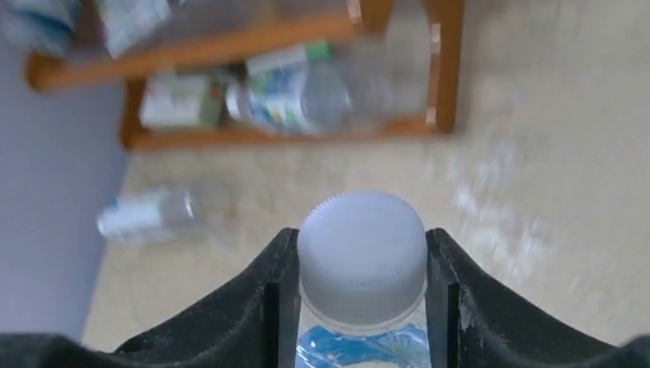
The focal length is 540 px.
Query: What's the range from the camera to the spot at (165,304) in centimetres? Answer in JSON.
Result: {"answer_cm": 71.0}
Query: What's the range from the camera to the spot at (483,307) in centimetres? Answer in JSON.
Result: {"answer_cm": 8.9}
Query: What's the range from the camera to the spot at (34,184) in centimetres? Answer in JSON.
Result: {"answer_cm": 73.5}
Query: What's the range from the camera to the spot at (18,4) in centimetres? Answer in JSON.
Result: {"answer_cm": 62.7}
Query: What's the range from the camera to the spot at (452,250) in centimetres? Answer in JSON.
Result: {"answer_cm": 12.2}
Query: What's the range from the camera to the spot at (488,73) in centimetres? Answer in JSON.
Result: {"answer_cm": 50.0}
